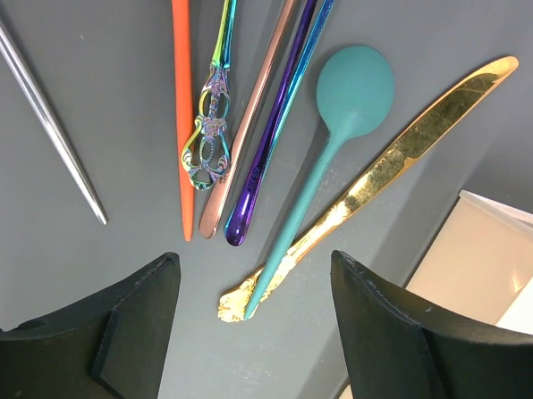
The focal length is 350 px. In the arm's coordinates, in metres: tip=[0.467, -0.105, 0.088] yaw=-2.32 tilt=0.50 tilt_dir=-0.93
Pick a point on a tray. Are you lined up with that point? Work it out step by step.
Tray: at (484, 251)
Going straight down, the gripper lands at: (245, 211)
Error right in the image ≈ 0.125 m
Error up in the image ≈ -0.014 m
Image right, in the arm's axes = (cos(yaw), sin(yaw)) = (cos(-2.32), sin(-2.32)) = (-0.681, -0.732)
Image up, in the arm's axes = (-sin(yaw), cos(yaw)) = (0.732, -0.681)
Move = error right × image right + error up × image up = 0.125 × (-0.681, -0.732) + (-0.014) × (0.732, -0.681) = (-0.095, -0.082) m
New position = tip + move = (0.467, -0.105) + (-0.095, -0.082) = (0.372, -0.187) m
Length of the move = √((-0.095)² + (-0.082)²) = 0.125 m
Lined up (within 0.02 m)? 0.125 ≥ 0.02, so no
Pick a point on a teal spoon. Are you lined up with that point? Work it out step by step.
Teal spoon: at (354, 85)
Going straight down, the gripper lands at: (245, 211)
Error right in the image ≈ 0.056 m
Error up in the image ≈ 0.069 m
Image right, in the arm's axes = (cos(yaw), sin(yaw)) = (cos(-2.32), sin(-2.32)) = (-0.681, -0.732)
Image up, in the arm's axes = (-sin(yaw), cos(yaw)) = (0.732, -0.681)
Move = error right × image right + error up × image up = 0.056 × (-0.681, -0.732) + 0.069 × (0.732, -0.681) = (0.012, -0.088) m
New position = tip + move = (0.467, -0.105) + (0.012, -0.088) = (0.479, -0.193) m
Length of the move = √(0.012² + (-0.088)²) = 0.089 m
Lined up (within 0.02 m)? 0.089 ≥ 0.02, so no
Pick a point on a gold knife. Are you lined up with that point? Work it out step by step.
Gold knife: at (408, 147)
Going straight down, the gripper lands at: (245, 211)
Error right in the image ≈ 0.094 m
Error up in the image ≈ 0.034 m
Image right, in the arm's axes = (cos(yaw), sin(yaw)) = (cos(-2.32), sin(-2.32)) = (-0.681, -0.732)
Image up, in the arm's axes = (-sin(yaw), cos(yaw)) = (0.732, -0.681)
Move = error right × image right + error up × image up = 0.094 × (-0.681, -0.732) + 0.034 × (0.732, -0.681) = (-0.039, -0.092) m
New position = tip + move = (0.467, -0.105) + (-0.039, -0.092) = (0.428, -0.197) m
Length of the move = √((-0.039)² + (-0.092)²) = 0.100 m
Lined up (within 0.02 m)? 0.100 ≥ 0.02, so no
